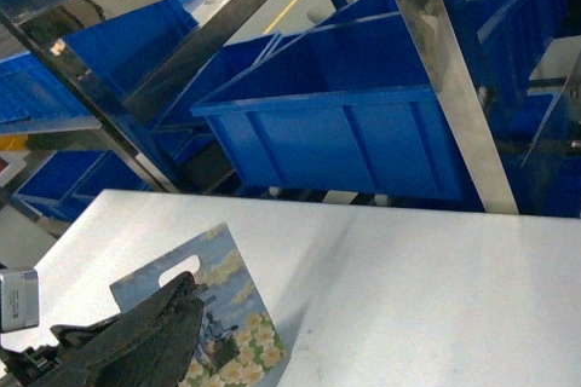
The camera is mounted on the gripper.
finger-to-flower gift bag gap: 0.409 m
